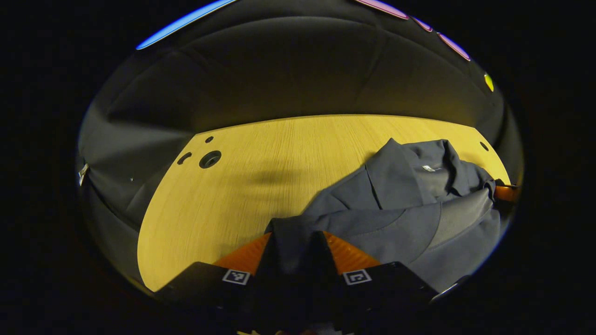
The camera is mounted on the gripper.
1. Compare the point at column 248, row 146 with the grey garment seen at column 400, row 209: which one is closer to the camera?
The grey garment seen at column 400, row 209.
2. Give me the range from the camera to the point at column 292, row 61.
18.1cm.
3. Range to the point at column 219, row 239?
15.4cm.
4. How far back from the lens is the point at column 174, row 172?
26.8cm.
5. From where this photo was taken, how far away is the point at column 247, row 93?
24.4cm.
